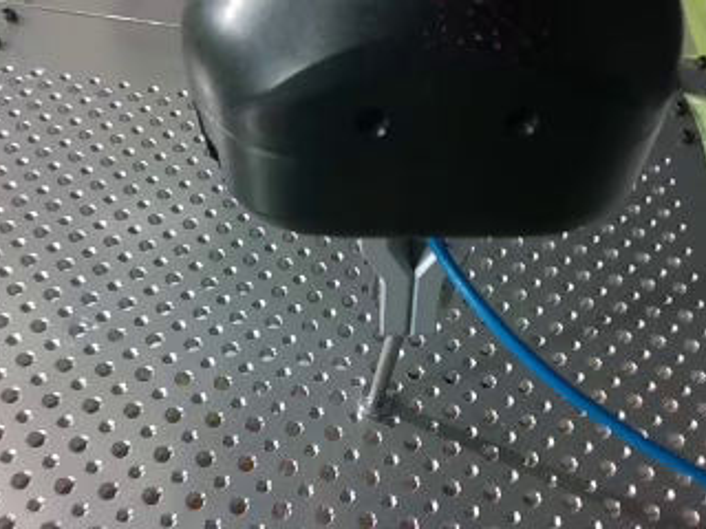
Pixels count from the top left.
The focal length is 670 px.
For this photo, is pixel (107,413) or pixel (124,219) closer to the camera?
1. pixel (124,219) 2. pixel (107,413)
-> 2
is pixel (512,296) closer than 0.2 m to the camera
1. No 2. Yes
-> 1
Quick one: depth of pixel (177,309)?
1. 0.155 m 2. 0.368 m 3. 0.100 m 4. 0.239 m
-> 2
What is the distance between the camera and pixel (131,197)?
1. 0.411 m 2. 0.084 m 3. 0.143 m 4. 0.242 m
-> 1
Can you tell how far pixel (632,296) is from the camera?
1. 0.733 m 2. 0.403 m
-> 2
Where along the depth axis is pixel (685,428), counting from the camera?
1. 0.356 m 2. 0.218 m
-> 1
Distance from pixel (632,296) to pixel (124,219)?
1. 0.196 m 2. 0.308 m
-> 2
